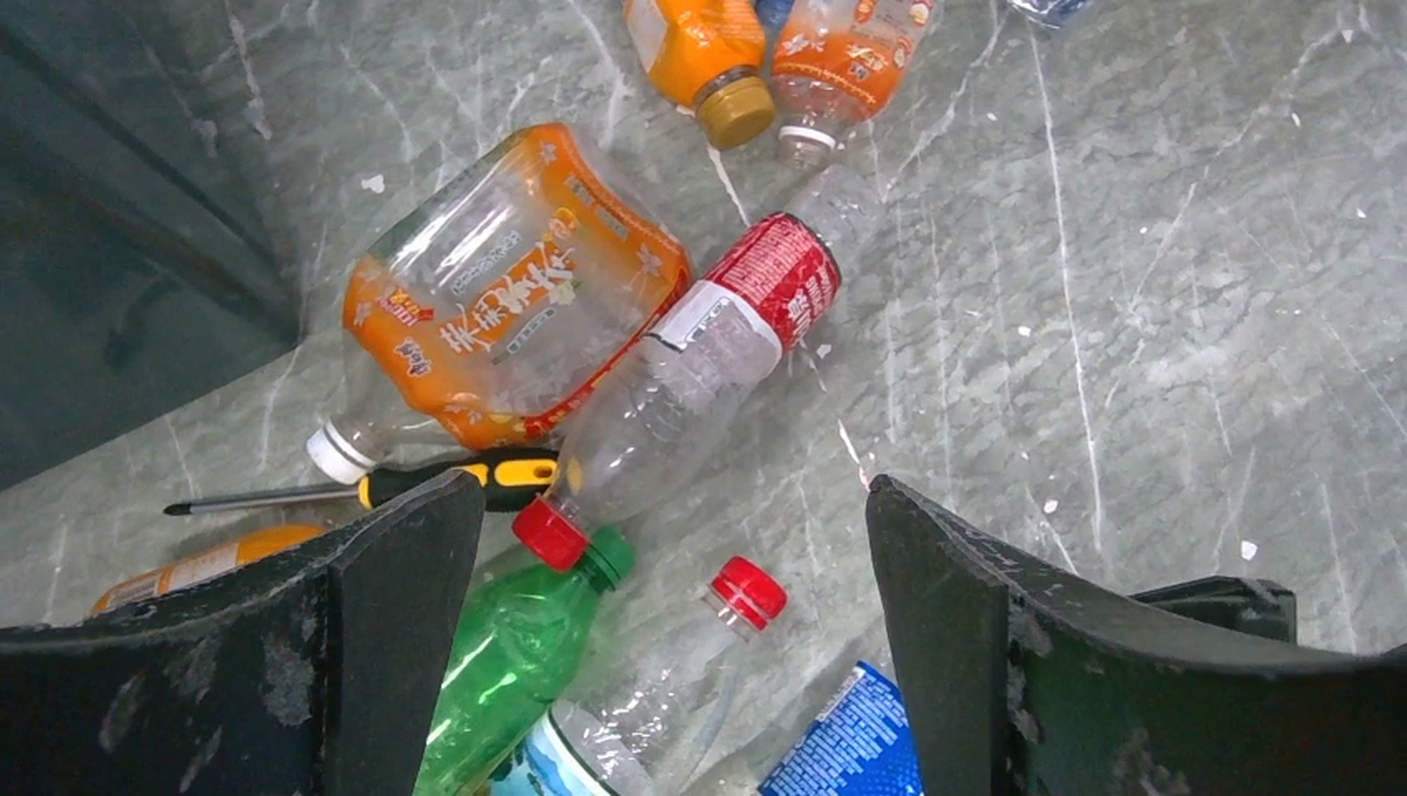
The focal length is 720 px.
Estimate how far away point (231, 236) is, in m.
0.30
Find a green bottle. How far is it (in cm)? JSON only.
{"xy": [516, 665], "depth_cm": 29.9}
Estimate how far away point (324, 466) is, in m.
0.33
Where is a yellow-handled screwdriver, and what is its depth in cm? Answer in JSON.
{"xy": [520, 473], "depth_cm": 32.9}
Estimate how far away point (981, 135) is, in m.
0.41
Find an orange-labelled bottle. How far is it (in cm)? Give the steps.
Location: (500, 299)
Edges: (326, 474), (623, 177)
Size in pixels = √((623 - 326)² + (474 - 177)²) = 420 px
Actual size ≈ 19.2 cm
Depth = focal length · actual size / size in pixels = 720 · 19.2 / 420 = 32.9 cm
